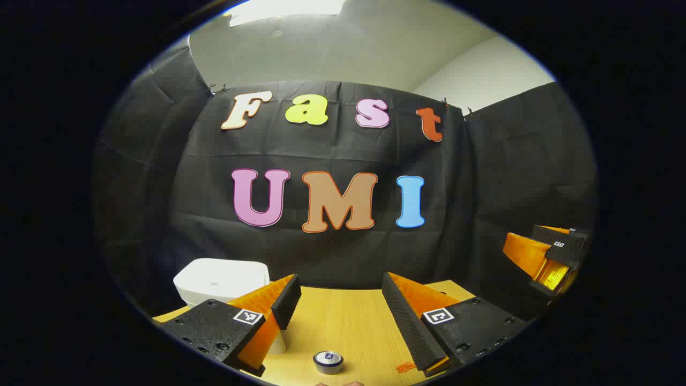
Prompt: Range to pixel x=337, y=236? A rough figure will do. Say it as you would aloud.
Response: Seven hundred forty-four millimetres.

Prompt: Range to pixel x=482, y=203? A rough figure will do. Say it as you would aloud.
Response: Five hundred ninety millimetres.

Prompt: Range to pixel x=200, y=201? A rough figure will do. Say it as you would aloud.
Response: Six hundred fifty-five millimetres.

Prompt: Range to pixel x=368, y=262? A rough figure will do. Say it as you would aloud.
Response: Seven hundred forty-four millimetres.

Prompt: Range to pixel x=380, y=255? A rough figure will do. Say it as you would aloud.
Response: Seven hundred forty-five millimetres.

